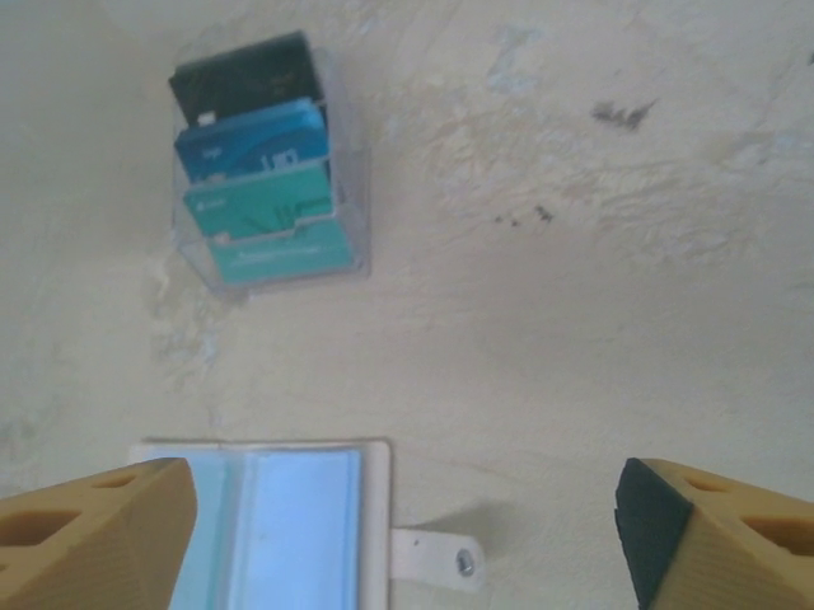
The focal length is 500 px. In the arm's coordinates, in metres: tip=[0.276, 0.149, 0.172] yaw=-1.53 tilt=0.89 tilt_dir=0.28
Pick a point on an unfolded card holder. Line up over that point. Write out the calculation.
Unfolded card holder: pixel (261, 521)
Going straight down, the gripper lands at: (504, 497)
Gap right in the picture ≈ -0.126 m
Gap up in the picture ≈ -0.012 m
Picture right, in the arm's axes = (cos(yaw), sin(yaw)) = (cos(-1.53), sin(-1.53)) = (0.041, -0.999)
Picture up, in the arm's axes = (-sin(yaw), cos(yaw)) = (0.999, 0.041)
Move = gap right * picture right + gap up * picture up = -0.126 * (0.041, -0.999) + (-0.012) * (0.999, 0.041) = (-0.017, 0.125) m
New position = tip + move = (0.276, 0.149) + (-0.017, 0.125) = (0.259, 0.274) m
Distance to move = sqrt((-0.017)^2 + 0.125^2) = 0.126 m
Lined up before the move (within 0.02 m)? 0.126 >= 0.02, so no
